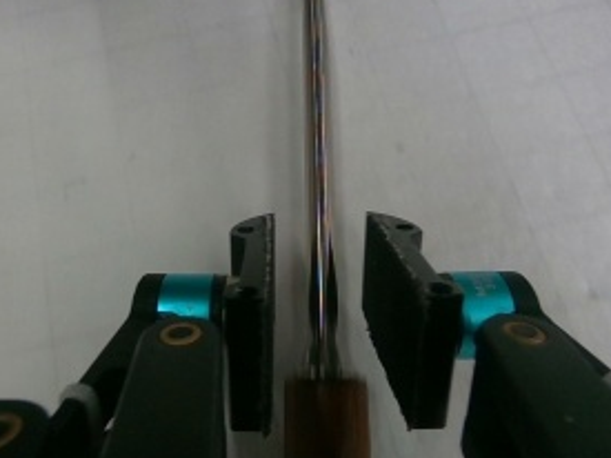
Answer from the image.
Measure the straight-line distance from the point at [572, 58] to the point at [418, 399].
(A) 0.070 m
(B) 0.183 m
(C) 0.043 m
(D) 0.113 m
(D)

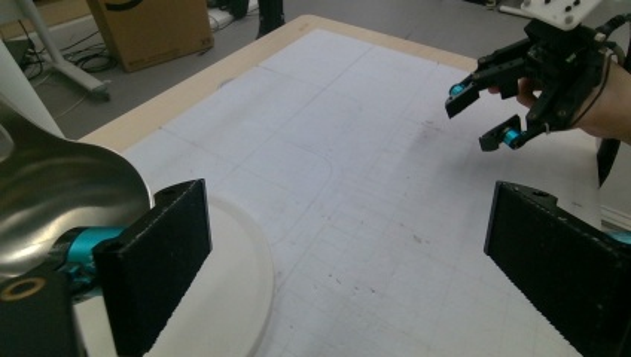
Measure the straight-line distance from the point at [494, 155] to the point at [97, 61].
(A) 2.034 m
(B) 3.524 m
(A)

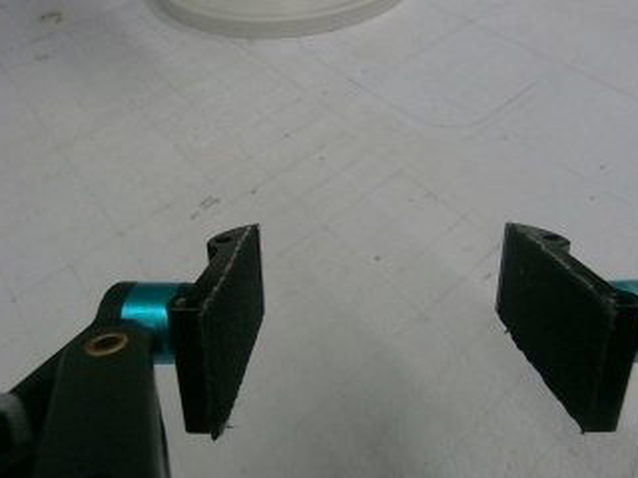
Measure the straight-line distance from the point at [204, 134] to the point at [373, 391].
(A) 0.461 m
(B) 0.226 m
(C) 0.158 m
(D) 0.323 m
(C)

